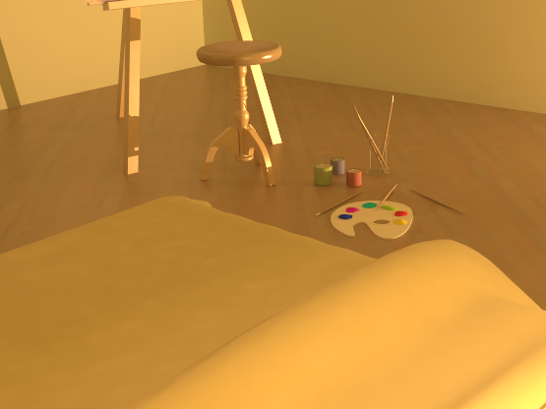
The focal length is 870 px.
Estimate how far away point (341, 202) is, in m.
3.294
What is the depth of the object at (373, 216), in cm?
313.4
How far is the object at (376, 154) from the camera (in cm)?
362.4
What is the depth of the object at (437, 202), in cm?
327.4
